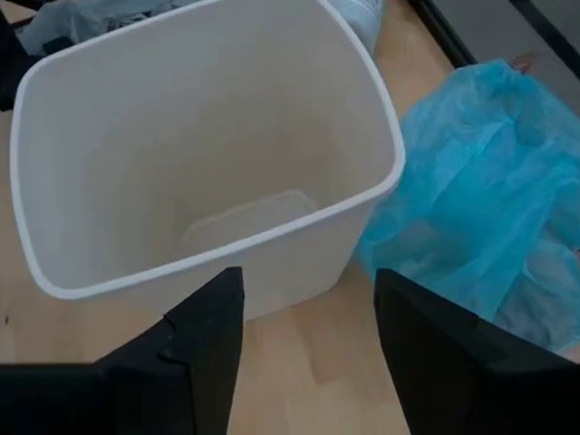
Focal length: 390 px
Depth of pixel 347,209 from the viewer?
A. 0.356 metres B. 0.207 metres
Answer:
B
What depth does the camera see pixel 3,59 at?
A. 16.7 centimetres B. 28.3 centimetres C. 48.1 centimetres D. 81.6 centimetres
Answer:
C
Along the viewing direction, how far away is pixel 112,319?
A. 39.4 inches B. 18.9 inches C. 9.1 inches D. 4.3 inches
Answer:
B
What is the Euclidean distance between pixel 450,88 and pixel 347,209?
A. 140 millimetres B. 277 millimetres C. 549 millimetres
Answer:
B
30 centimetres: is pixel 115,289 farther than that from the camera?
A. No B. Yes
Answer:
A
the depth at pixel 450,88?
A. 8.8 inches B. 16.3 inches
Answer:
B
